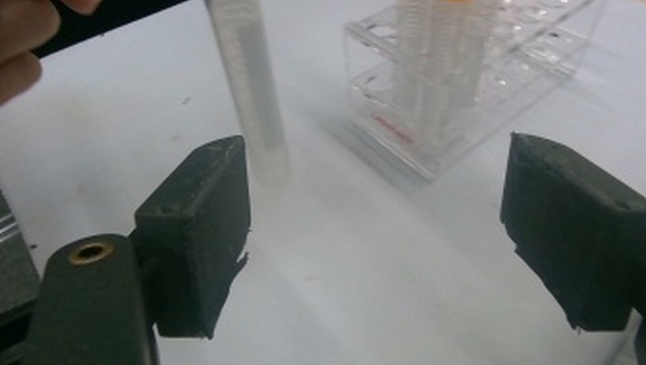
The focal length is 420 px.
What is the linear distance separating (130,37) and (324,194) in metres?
0.269

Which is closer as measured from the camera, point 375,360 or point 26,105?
point 375,360

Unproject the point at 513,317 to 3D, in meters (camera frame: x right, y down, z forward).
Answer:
(0.090, 0.064, 0.194)

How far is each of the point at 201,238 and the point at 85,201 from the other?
9.14 inches

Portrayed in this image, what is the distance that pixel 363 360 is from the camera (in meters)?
0.191

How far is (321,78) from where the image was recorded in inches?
12.94

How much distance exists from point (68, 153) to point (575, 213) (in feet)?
1.046

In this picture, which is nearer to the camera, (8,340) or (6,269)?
(8,340)

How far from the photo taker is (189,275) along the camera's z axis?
75mm

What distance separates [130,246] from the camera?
72mm

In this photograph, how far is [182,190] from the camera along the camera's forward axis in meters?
0.080

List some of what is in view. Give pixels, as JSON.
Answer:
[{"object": "clear plastic rack", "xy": [498, 72]}, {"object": "held tube", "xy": [247, 82]}]

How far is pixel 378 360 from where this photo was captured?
0.622ft

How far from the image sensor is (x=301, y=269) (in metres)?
0.224

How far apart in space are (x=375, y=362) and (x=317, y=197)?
99mm

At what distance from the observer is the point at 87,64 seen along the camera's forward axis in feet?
1.220

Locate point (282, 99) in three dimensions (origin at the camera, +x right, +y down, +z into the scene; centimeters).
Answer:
(-3.0, -6.3, 31.7)

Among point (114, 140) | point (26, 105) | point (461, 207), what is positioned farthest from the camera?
point (26, 105)
